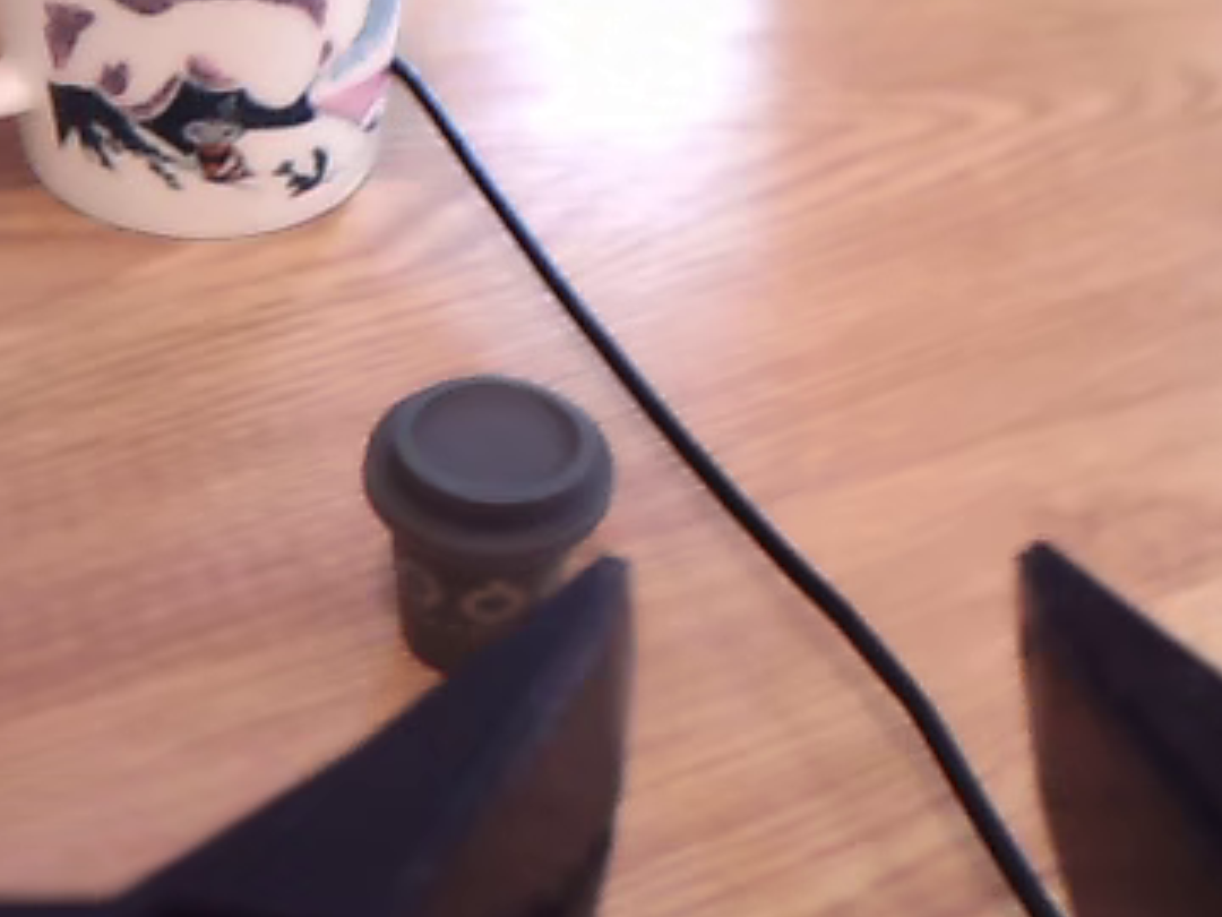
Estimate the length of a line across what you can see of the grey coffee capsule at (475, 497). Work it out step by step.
Physical span ≈ 3.4 cm
Opposite edges: (391, 561), (586, 414)
Span in the image = sqrt((586 - 391)^2 + (561 - 414)^2) = 244 px
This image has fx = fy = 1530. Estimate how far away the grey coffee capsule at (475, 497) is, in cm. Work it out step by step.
Distance from the camera = focal length * physical span / span in the image = 1530 * 3.4 / 244 = 21.3 cm
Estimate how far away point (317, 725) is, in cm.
22.1
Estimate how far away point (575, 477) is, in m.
0.22
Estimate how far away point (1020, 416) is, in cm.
31.0
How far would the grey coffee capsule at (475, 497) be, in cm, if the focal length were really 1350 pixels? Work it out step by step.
Distance from the camera = focal length * physical span / span in the image = 1350 * 3.4 / 244 = 18.8 cm
